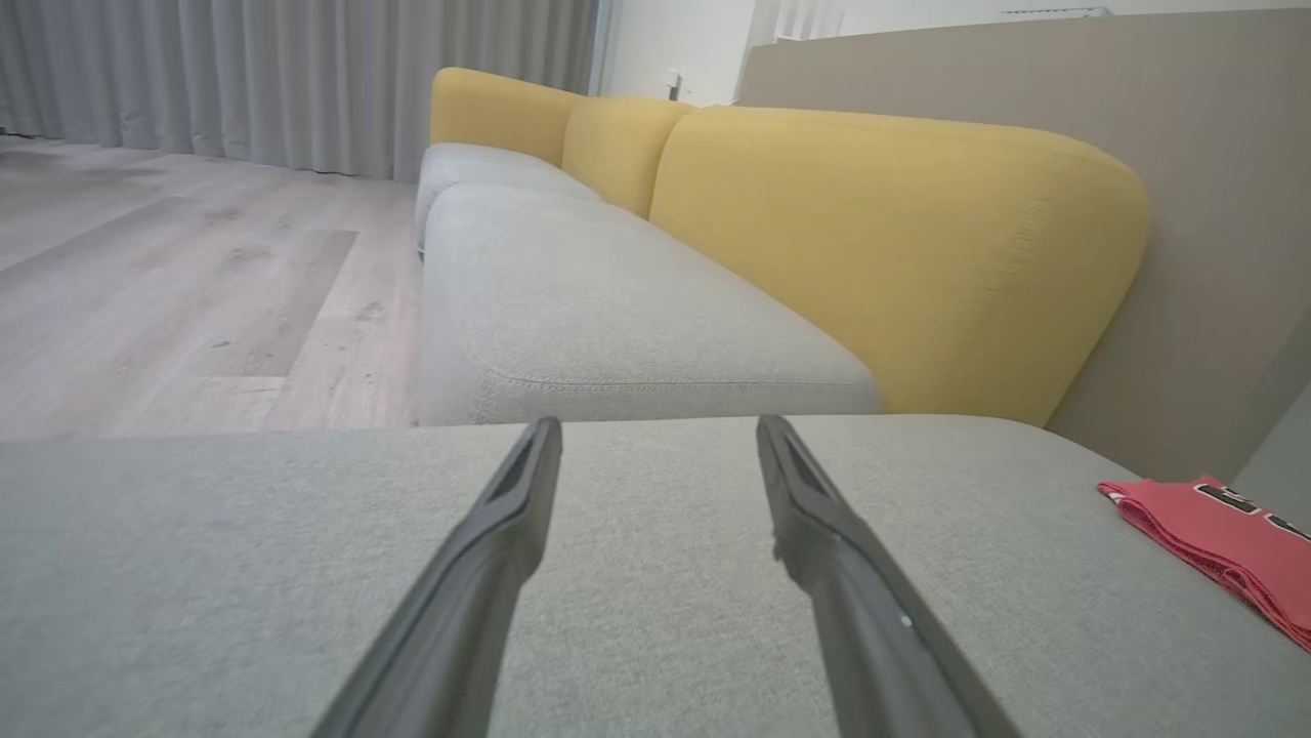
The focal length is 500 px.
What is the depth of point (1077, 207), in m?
0.579
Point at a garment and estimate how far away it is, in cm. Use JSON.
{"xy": [1194, 505], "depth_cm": 37.2}
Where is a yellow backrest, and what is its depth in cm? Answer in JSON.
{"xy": [939, 234], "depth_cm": 65.9}
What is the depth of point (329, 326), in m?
1.165
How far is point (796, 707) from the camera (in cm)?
17.7
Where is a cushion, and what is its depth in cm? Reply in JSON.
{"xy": [594, 326], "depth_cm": 55.2}
